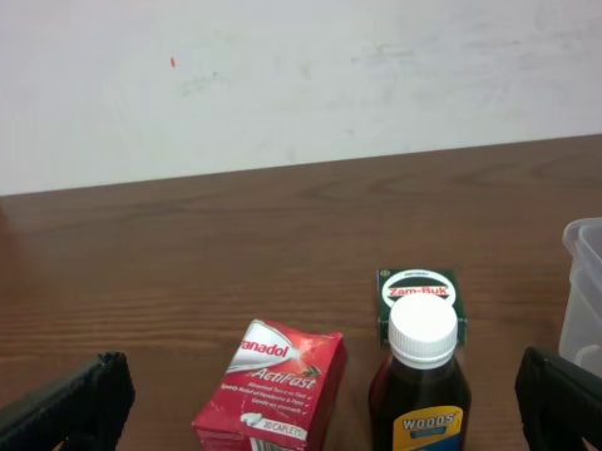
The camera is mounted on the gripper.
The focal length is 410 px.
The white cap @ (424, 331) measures 0.029 m across.
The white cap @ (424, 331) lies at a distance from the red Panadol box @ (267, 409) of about 0.114 m.
